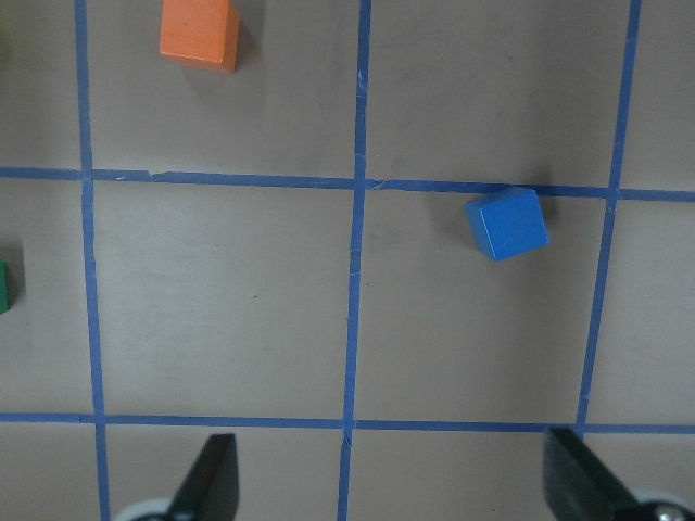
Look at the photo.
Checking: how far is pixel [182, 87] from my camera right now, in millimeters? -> Roughly 443 millimeters.
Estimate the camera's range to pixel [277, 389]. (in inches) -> Roughly 20 inches.
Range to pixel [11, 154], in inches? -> Roughly 18 inches.
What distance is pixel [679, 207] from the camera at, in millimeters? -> Roughly 477 millimeters.
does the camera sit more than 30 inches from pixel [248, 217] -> No.
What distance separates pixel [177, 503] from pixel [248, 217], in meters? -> Roughly 0.37 meters.
